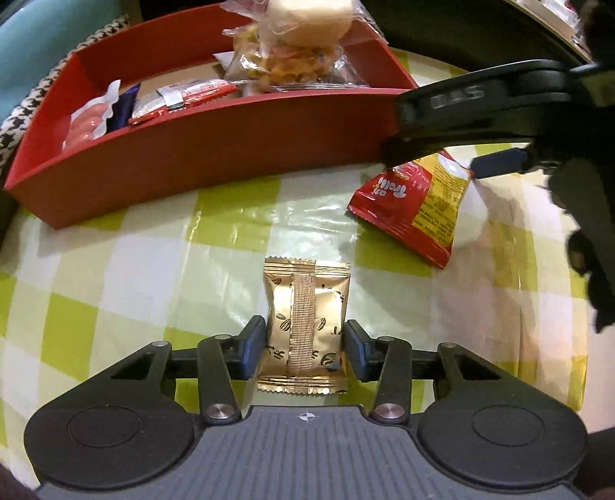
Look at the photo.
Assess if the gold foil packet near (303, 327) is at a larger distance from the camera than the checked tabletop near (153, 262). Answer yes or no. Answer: no
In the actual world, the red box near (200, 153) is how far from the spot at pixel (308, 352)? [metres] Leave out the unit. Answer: 0.127
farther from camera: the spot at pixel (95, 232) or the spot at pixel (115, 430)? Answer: spot at pixel (95, 232)
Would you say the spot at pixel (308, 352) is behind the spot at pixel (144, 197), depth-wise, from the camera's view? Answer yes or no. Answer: no
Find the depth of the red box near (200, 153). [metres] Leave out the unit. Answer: 0.153
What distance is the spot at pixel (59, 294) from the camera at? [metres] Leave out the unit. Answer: 0.153
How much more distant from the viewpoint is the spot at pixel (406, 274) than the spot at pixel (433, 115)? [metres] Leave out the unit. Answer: 0.071
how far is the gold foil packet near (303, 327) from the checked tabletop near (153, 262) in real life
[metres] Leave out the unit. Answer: 0.104
